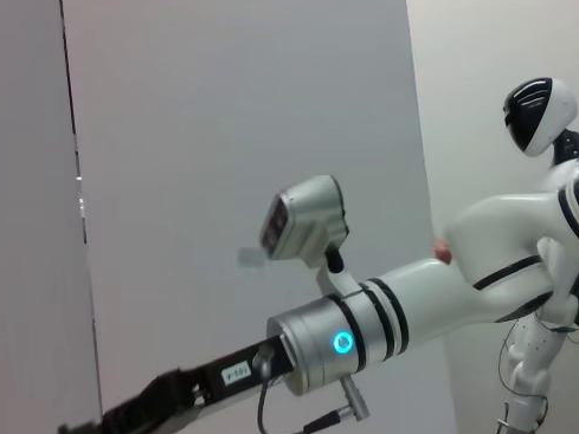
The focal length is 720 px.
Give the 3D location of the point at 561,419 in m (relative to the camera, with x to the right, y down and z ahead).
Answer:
(0.908, 0.676, 2.399)

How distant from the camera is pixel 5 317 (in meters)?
0.858

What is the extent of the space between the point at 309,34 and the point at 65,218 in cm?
35.0

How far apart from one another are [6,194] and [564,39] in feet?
6.853

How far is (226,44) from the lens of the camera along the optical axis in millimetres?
833

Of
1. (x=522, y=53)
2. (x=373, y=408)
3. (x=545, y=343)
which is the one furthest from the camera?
(x=522, y=53)

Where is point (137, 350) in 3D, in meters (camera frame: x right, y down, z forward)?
(-0.176, 0.156, 0.841)

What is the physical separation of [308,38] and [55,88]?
11.85 inches

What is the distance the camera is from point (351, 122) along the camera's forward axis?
2.614 ft

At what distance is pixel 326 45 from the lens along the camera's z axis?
80.7 cm

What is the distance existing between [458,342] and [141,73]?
73.56 inches

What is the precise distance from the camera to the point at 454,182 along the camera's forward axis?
2.481 meters

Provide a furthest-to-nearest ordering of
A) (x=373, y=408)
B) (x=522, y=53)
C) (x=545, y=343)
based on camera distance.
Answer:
(x=522, y=53) → (x=545, y=343) → (x=373, y=408)

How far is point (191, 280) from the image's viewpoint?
2.723ft

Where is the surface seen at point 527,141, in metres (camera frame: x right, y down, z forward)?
(0.662, -0.211, 2.012)

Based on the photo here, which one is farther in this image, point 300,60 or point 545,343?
point 545,343

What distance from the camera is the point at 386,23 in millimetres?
793

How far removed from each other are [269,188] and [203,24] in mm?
207

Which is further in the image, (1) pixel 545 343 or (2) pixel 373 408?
(1) pixel 545 343

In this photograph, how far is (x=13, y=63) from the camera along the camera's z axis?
33.56 inches

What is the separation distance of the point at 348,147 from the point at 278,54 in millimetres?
133

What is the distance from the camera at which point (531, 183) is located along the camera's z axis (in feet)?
7.951
